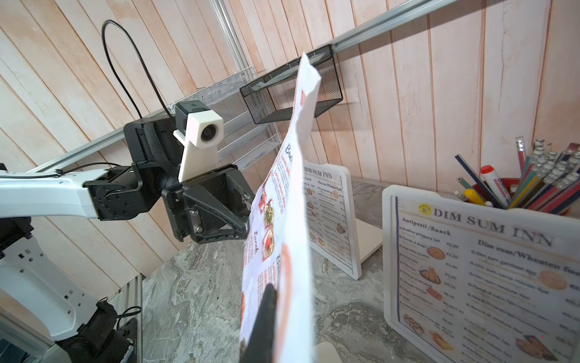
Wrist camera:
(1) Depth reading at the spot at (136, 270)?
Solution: 738 mm
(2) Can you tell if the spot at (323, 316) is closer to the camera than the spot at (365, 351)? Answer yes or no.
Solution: no
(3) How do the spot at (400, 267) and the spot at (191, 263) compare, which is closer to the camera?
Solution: the spot at (400, 267)
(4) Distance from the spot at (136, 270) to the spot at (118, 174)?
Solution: 623 mm
